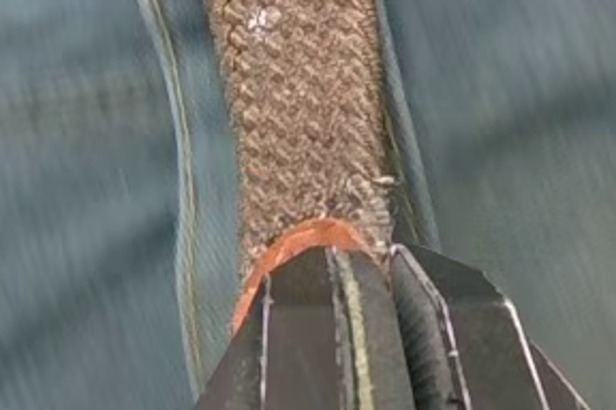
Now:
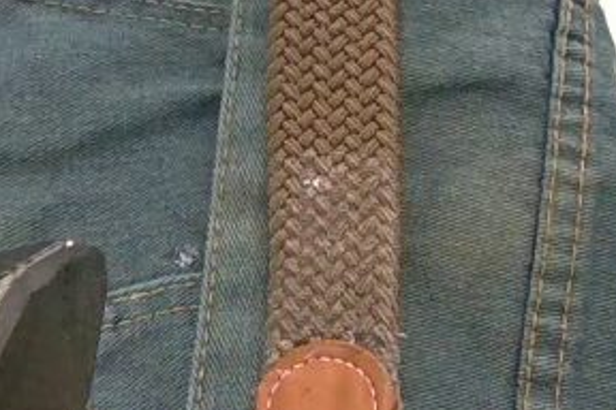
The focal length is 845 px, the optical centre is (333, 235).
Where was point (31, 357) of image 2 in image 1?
on the gripper
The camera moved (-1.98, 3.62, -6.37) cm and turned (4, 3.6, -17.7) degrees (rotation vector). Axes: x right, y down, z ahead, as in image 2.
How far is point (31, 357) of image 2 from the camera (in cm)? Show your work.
In image 1: it moves with the camera, so can't triangulate
Estimated depth ≈ 7.4 cm
